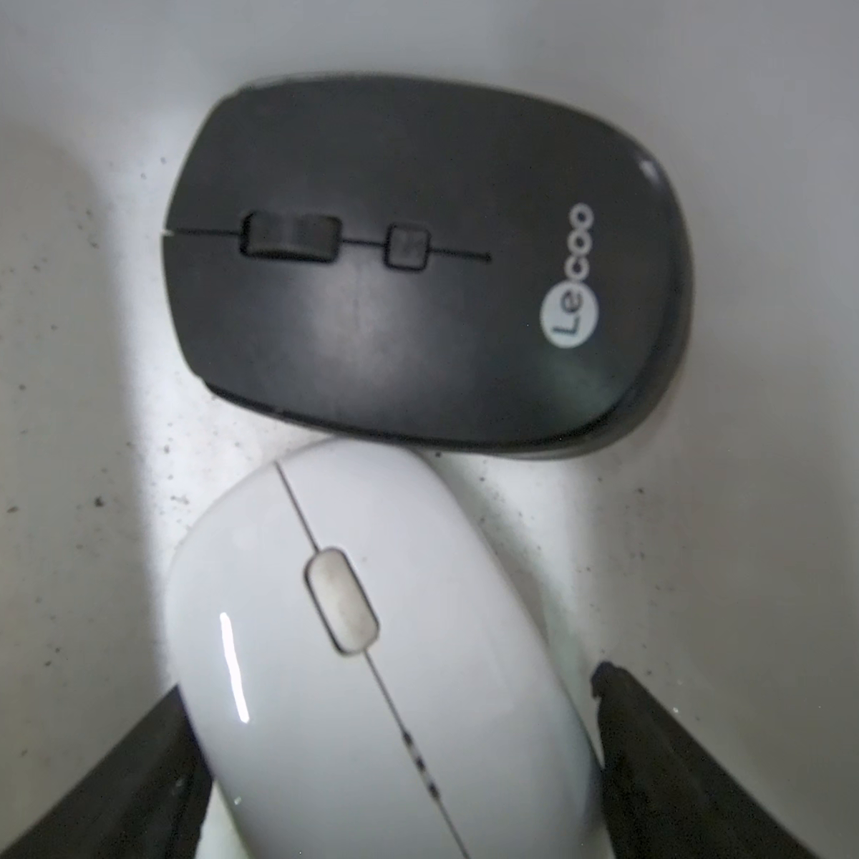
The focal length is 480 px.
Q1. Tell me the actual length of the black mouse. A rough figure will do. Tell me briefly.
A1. The length of the black mouse is about 93 mm.

